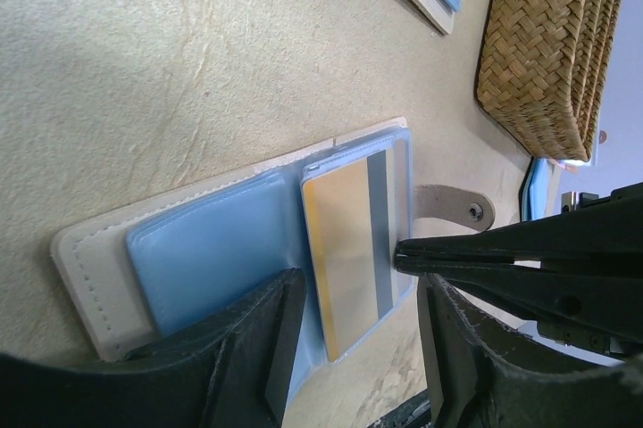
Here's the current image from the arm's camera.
Taking the card holder at [94, 259] as the reference point, is the striped card at [348, 250] to the right or to the left in the picture?
(a) left
(b) right
Answer:
b
The striped card at [348, 250] is fixed in place. Closer to the camera or farther from it: which way does the card holder at [94, 259] have to go to reach it?
(a) farther
(b) closer
Answer:
a
